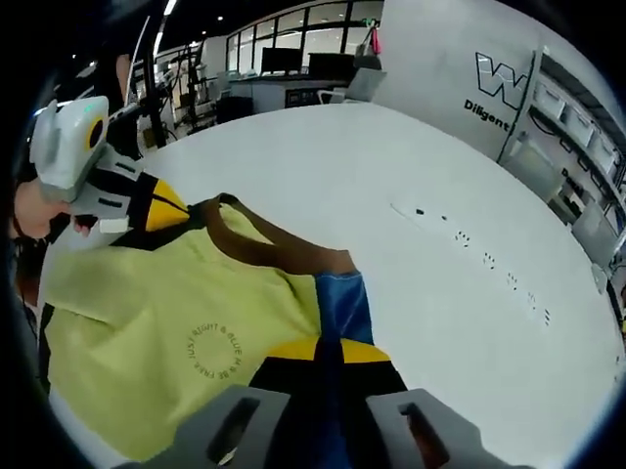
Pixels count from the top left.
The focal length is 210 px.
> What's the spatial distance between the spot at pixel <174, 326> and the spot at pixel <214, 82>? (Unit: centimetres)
404.1
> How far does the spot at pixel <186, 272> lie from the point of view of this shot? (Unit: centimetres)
13.3
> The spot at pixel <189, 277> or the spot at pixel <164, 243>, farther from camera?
spot at pixel <164, 243>
